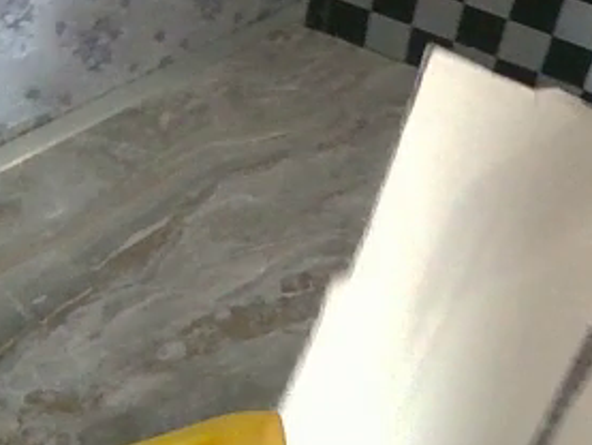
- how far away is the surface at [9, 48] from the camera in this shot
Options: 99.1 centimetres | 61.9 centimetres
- 61.9 centimetres
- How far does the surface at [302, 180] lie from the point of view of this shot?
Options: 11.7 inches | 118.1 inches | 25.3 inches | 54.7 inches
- 25.3 inches
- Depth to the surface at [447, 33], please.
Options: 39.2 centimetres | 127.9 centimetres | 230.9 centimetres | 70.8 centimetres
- 70.8 centimetres
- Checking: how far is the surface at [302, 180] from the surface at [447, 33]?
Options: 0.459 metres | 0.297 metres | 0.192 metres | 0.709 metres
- 0.192 metres
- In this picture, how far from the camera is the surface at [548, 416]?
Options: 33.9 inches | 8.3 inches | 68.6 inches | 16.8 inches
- 8.3 inches
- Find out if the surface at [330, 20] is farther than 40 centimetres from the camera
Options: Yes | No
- Yes
